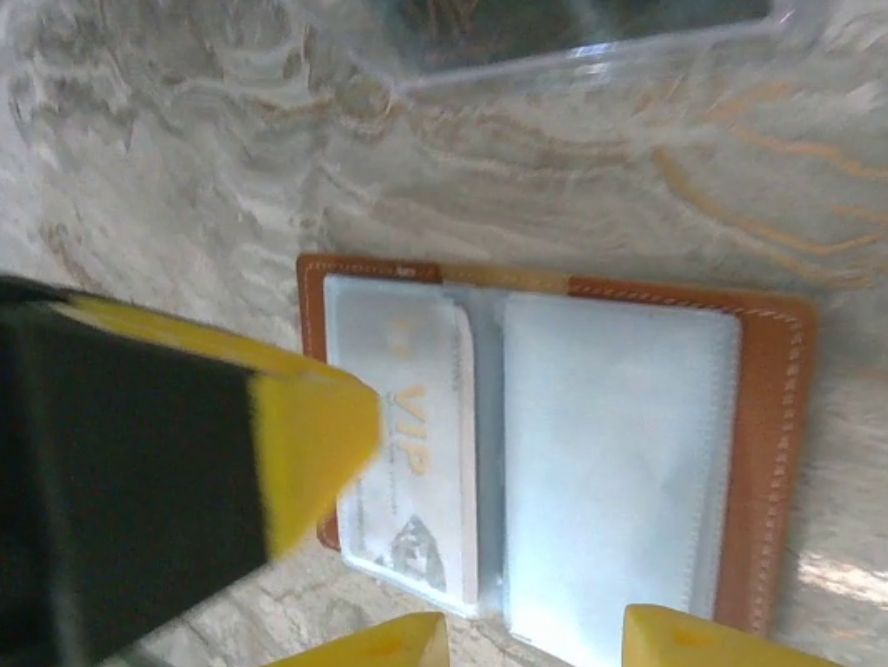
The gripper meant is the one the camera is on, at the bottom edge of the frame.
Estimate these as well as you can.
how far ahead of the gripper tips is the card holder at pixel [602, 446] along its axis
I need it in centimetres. 6 centimetres
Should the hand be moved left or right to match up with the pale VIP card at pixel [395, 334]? left
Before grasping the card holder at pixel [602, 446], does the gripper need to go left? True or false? false
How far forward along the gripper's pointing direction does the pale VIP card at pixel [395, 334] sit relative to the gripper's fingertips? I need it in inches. 4 inches
